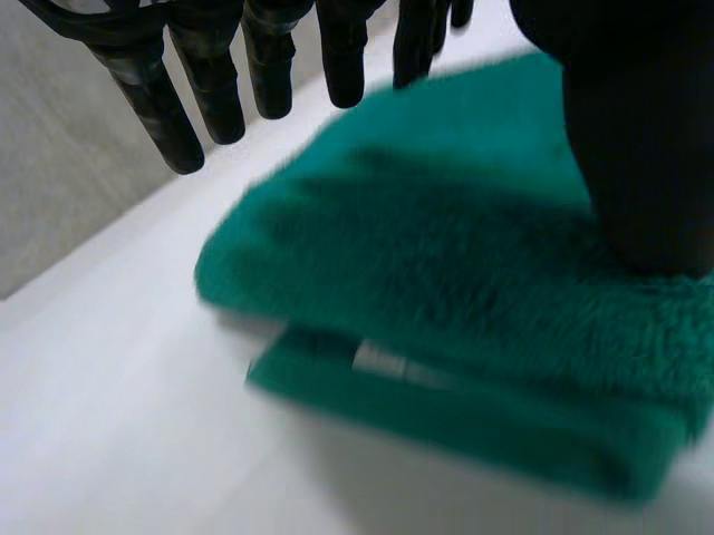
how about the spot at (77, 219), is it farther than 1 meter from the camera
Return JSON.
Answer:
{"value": false}
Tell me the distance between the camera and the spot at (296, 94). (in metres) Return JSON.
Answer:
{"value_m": 0.692}
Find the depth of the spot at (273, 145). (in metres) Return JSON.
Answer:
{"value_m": 0.470}
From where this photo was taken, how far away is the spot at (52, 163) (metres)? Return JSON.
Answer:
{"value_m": 0.533}
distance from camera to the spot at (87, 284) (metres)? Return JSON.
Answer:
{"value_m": 0.398}
